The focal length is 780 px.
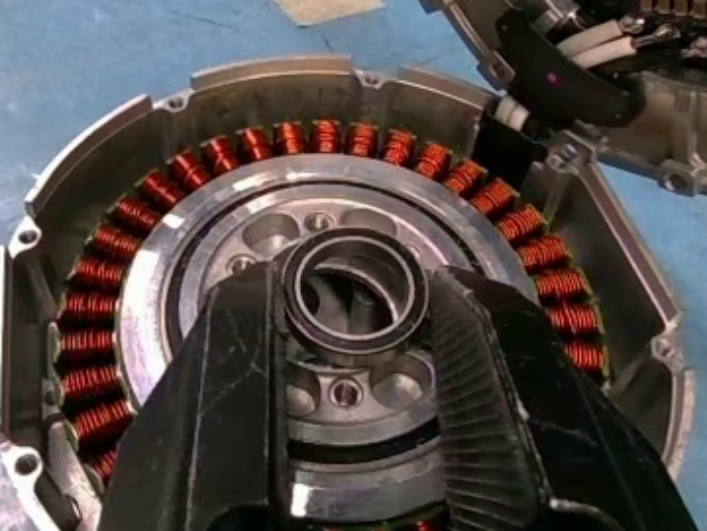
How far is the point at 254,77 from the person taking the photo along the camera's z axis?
0.420 ft

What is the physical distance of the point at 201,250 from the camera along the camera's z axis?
0.362 feet

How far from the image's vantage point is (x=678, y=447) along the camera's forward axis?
0.099 metres

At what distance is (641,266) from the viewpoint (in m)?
0.110

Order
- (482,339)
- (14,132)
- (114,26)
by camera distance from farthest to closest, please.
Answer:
(114,26), (14,132), (482,339)

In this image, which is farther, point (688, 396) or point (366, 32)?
point (366, 32)

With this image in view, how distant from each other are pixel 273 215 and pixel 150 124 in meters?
0.028

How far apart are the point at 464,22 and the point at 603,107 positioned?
0.027m

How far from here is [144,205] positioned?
0.385 feet

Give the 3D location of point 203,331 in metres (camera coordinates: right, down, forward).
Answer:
(-0.016, 0.007, 0.081)

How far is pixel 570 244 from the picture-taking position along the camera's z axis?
0.120 m

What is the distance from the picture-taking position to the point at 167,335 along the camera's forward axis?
0.102m

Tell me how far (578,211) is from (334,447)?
0.173 feet

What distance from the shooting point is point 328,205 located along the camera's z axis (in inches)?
4.57

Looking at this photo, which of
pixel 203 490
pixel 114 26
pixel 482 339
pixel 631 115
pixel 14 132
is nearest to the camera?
pixel 203 490

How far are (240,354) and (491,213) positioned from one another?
56 millimetres

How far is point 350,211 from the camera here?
116 millimetres

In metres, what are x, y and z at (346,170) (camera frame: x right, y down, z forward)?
(-0.001, -0.015, 0.120)

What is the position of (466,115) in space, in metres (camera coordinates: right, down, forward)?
(0.018, -0.024, 0.128)

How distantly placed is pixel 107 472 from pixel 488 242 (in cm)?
6.1

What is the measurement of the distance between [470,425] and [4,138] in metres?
0.128

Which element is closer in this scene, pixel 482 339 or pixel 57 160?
pixel 482 339

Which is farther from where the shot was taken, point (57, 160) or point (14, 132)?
point (14, 132)
